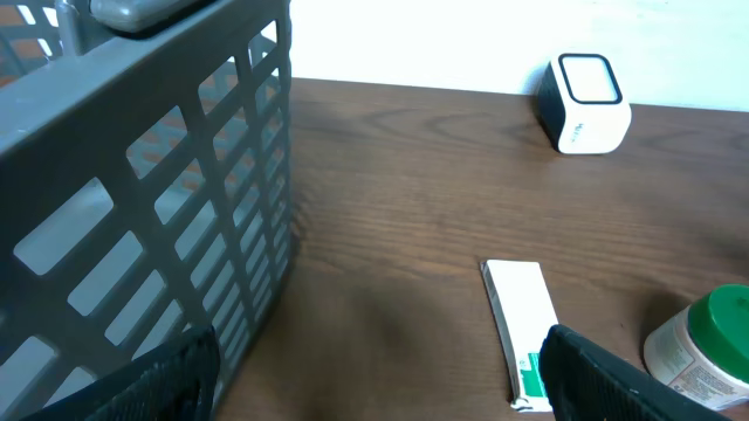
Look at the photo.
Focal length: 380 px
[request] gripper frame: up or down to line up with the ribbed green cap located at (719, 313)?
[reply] Down.
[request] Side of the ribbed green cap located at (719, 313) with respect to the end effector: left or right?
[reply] Right.
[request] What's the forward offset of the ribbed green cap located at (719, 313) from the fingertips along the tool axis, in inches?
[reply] About 5.1 in.
